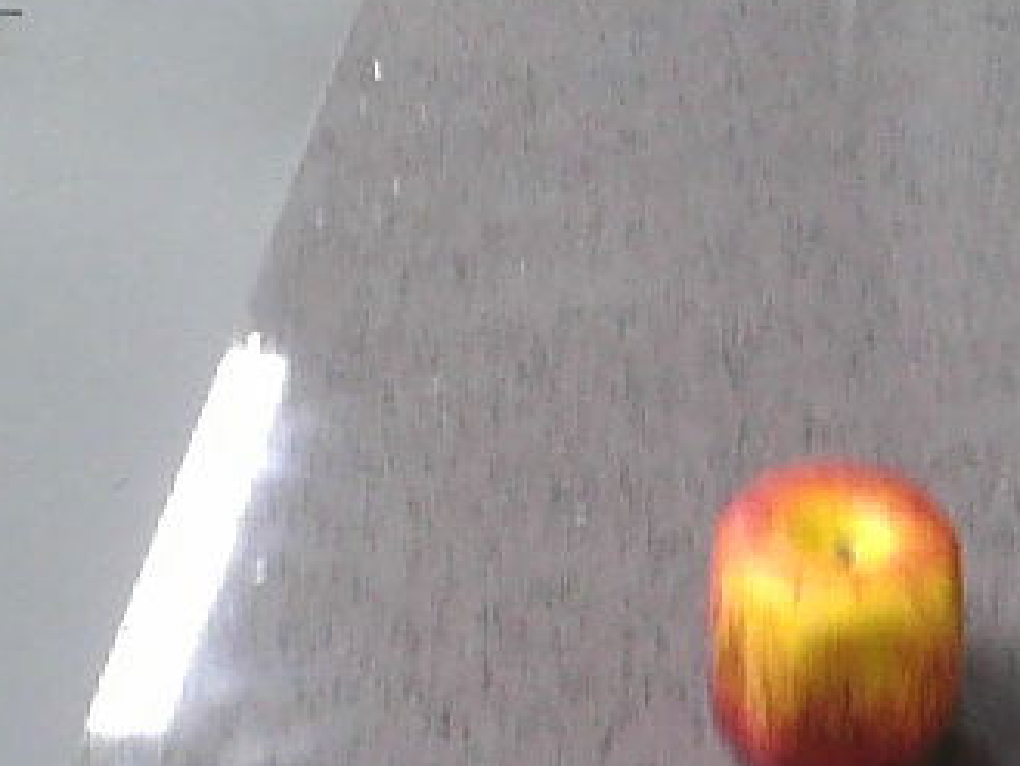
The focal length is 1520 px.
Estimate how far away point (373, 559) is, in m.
0.459
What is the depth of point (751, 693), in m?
0.360
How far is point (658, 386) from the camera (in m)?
0.519
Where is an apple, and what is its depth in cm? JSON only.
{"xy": [838, 593], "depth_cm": 35.3}
